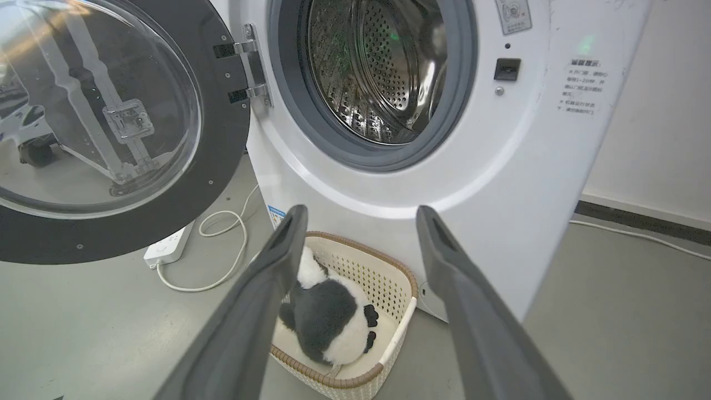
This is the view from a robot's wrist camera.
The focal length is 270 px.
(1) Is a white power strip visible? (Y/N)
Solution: Y
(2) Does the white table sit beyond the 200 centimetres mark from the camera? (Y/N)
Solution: I can't answer that: there isn't a white table in the photo.
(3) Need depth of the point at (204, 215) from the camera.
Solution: 97 centimetres
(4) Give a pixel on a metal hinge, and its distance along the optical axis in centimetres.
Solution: (253, 67), 49 centimetres
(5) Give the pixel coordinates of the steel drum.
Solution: (372, 67)
